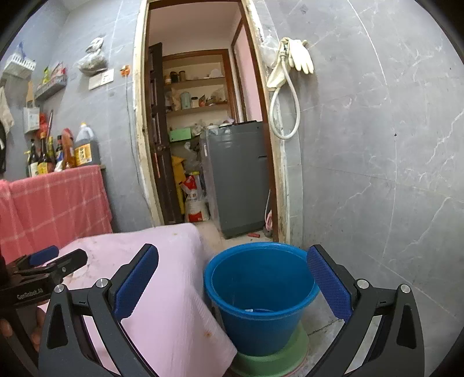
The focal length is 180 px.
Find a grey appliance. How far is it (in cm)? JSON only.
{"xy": [234, 156], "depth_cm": 126.1}
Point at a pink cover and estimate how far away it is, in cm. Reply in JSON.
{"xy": [78, 189], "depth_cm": 51.0}
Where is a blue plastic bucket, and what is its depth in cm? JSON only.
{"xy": [261, 286], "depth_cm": 51.4}
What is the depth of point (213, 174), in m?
1.257
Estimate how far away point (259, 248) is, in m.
0.491
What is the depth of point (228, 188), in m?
1.299
